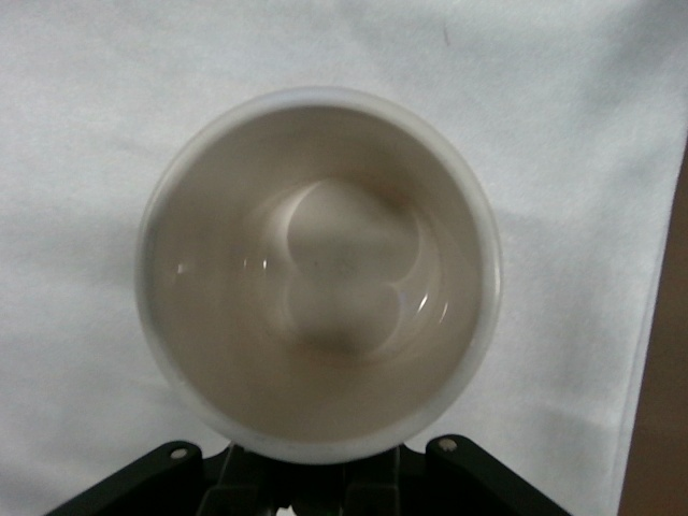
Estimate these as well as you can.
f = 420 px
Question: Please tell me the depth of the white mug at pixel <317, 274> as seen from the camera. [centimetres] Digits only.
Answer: 17.7

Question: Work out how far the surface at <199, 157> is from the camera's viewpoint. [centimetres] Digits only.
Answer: 11.3

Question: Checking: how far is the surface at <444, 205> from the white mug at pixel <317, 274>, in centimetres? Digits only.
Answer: 6.1

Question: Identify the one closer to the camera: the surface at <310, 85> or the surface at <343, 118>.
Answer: surface at <343, 118>

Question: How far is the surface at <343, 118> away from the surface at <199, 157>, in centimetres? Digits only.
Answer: 4.2

